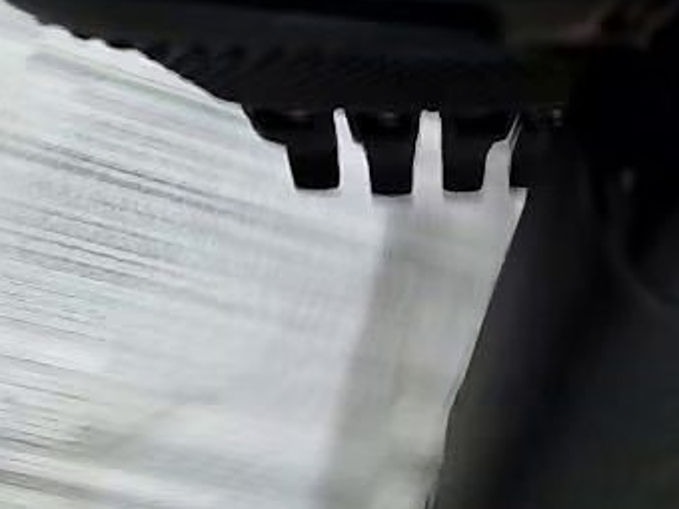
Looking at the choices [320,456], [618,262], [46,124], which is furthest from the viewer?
[46,124]

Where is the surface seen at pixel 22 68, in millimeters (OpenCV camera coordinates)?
(-368, -219, 800)

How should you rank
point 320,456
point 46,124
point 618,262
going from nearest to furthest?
point 618,262 < point 320,456 < point 46,124

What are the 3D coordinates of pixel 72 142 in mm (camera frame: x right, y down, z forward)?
(-298, -126, 758)

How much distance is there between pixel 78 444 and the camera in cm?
60.3

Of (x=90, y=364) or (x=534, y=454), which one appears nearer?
(x=534, y=454)

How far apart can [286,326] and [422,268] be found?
0.18 meters

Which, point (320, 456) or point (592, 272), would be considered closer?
point (592, 272)

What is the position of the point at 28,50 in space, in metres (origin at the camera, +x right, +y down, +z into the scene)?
(-0.367, -0.245, 0.815)

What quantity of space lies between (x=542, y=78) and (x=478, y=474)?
4.4cm

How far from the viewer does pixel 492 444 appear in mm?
64

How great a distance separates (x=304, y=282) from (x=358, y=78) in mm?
649

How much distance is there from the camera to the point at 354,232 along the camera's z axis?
0.76 metres

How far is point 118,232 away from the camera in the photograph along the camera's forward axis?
71.0 centimetres

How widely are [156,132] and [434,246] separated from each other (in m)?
0.37

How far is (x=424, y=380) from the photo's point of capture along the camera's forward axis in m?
0.67

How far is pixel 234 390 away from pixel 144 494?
0.392 feet

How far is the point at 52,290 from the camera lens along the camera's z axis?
0.67m

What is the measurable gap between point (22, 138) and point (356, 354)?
444 millimetres

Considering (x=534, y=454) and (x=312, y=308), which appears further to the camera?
(x=312, y=308)

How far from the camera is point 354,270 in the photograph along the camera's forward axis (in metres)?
0.73

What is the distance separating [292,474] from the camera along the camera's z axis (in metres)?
0.61

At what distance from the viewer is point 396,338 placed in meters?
0.70
